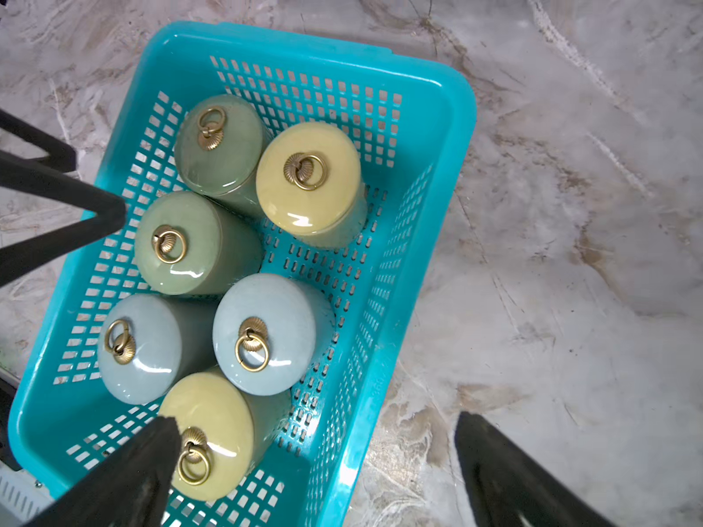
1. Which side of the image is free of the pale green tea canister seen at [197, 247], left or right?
right
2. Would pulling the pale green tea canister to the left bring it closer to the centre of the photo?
no
